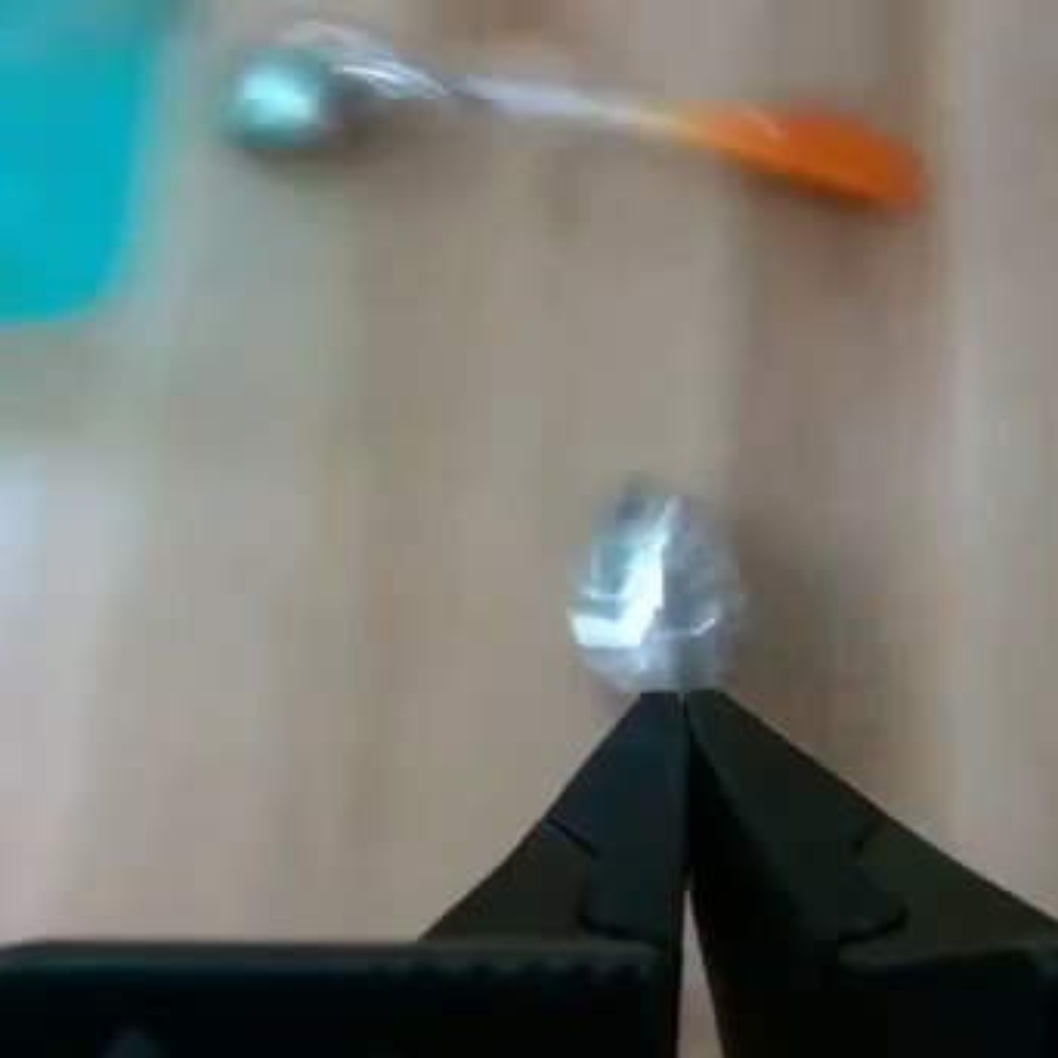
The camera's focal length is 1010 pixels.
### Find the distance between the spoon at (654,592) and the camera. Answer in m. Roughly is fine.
0.19 m.

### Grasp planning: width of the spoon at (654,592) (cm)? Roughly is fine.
My estimate is 3 cm.

